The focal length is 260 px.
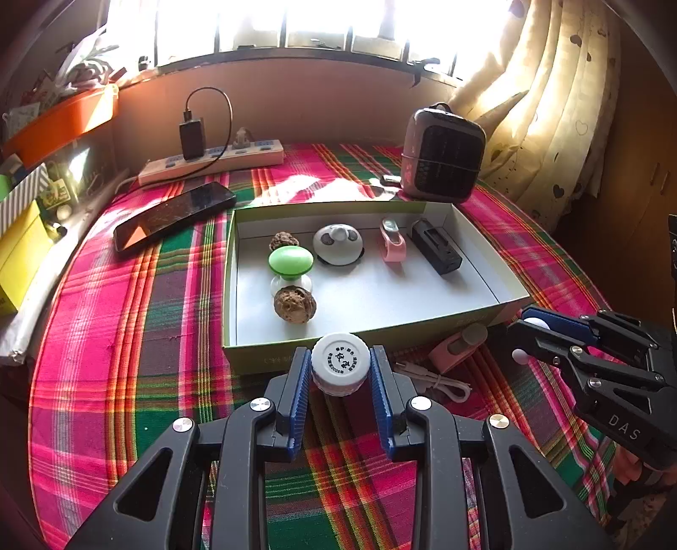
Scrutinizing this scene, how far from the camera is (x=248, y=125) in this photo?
1.492ft

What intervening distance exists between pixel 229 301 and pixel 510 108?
676 millimetres

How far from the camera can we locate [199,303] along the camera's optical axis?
190mm

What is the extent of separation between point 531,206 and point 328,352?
0.983 metres

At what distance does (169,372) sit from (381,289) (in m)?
0.180

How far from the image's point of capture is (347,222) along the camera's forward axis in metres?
0.263

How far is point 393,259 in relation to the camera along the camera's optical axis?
0.237m

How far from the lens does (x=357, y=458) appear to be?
0.128 m

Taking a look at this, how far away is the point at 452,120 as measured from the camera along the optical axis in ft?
0.870

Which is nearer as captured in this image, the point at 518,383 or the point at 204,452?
the point at 204,452

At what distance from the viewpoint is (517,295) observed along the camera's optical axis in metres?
0.198

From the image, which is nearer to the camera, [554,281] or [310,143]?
[554,281]

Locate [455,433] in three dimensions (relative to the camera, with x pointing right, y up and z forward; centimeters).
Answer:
(3.5, -4.3, 6.2)

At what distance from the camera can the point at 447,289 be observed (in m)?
0.228

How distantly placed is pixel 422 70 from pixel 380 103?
0.148 meters

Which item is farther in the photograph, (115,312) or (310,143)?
(310,143)

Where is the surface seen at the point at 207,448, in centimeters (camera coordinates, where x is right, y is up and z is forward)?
(-4.1, -5.0, 6.2)

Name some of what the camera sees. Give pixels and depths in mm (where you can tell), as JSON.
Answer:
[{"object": "white round gadget", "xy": [337, 244], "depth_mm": 227}, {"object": "small heater", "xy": [442, 154], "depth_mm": 294}, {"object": "plaid cloth", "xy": [126, 338], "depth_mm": 156}, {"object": "pink clip", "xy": [392, 242], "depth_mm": 231}, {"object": "pink gadget", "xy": [458, 345], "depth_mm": 166}, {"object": "white cable", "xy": [440, 383]}]
